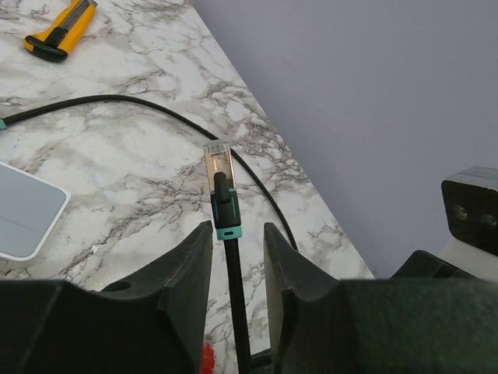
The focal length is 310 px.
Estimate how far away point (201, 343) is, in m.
0.107
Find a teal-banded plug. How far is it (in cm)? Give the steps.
Position in the image: (216, 155)
Edge pixels: (210, 192), (235, 188)
Size in the image = √((235 - 210)² + (192 - 188)²) = 25 px
Real size ≈ 1.1 cm
Distance = focal length · real size / size in the image = 310 · 1.1 / 25 = 13.6 cm
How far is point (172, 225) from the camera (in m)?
0.336
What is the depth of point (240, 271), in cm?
13.9
